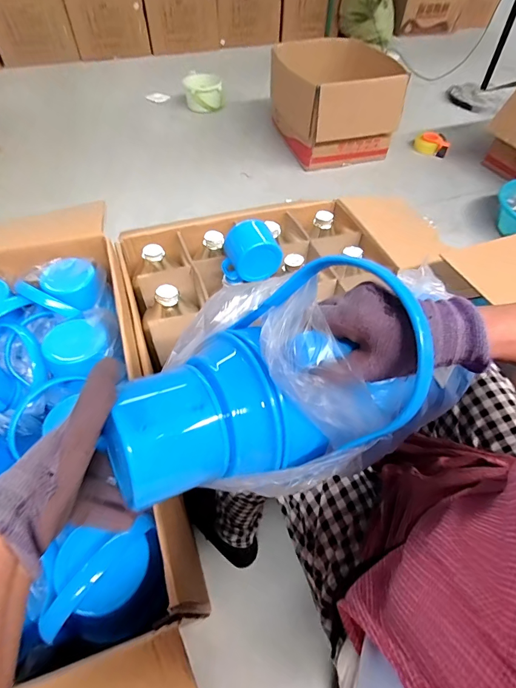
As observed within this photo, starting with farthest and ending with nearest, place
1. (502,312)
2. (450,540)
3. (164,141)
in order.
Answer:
(164,141)
(502,312)
(450,540)

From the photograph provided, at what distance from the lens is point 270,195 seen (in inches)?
66.82

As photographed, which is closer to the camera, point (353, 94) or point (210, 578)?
point (210, 578)

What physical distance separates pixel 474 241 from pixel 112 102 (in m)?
1.876

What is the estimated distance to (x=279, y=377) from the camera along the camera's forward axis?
0.286 meters

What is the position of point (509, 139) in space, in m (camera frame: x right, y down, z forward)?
(1.130, -0.919, 1.655)

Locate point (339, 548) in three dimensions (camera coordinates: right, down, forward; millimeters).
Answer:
(93, 233, 416)

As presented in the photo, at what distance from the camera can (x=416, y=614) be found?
0.681 feet

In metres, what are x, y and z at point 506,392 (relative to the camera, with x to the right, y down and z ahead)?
(0.336, 0.065, 0.495)

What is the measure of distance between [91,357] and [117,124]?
1741 mm

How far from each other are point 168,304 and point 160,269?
0.128m

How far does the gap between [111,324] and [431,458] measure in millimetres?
546

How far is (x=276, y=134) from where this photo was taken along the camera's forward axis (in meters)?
1.942

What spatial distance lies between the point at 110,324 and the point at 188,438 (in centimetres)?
39.4

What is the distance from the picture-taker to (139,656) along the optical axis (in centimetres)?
35.7

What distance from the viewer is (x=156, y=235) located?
886 mm

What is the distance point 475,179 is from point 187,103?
1617 millimetres

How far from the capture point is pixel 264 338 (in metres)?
0.307

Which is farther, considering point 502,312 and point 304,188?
point 304,188

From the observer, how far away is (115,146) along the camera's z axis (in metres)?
1.564

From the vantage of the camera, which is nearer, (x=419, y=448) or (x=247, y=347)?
(x=247, y=347)

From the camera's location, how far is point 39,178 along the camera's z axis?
6.259 feet

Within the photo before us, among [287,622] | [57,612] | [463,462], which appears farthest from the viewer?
[287,622]
